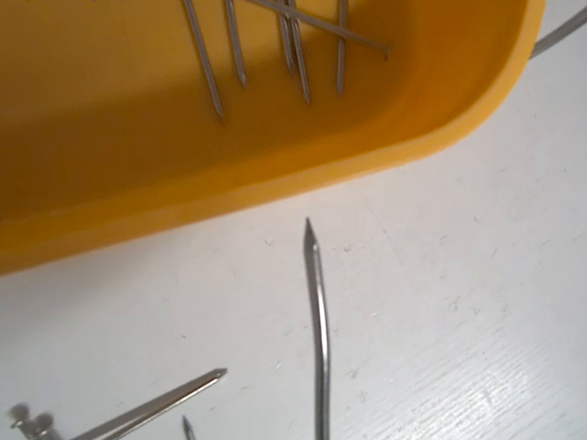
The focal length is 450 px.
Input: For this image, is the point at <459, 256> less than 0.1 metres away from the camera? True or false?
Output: false
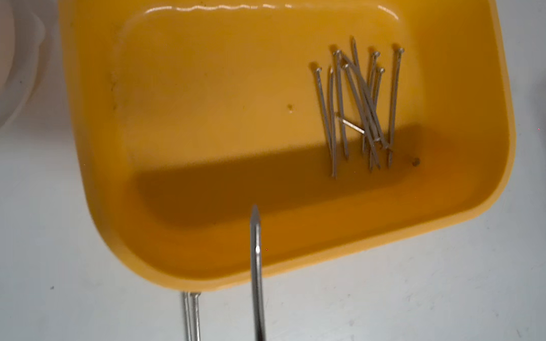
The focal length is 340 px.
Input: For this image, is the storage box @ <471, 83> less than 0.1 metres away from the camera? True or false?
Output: false
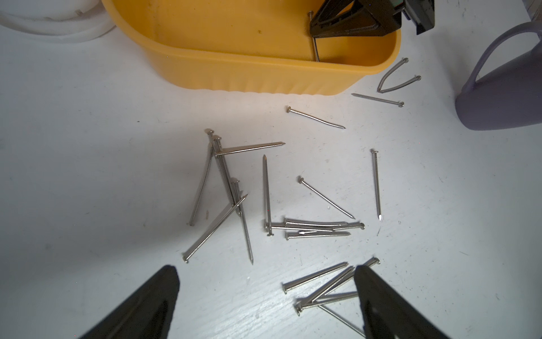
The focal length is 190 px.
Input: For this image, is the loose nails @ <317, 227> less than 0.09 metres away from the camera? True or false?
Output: false
